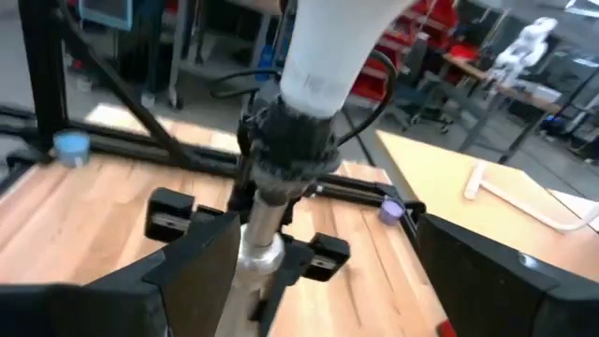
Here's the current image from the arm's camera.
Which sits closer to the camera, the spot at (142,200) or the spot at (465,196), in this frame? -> The spot at (142,200).
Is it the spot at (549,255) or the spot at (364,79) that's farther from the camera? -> The spot at (364,79).
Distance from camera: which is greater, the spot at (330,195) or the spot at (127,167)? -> The spot at (330,195).
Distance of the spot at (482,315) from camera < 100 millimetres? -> Yes.
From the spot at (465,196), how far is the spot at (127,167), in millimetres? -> 863 millimetres.
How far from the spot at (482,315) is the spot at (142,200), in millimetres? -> 509 millimetres.
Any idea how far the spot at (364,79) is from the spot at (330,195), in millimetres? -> 2719 millimetres.
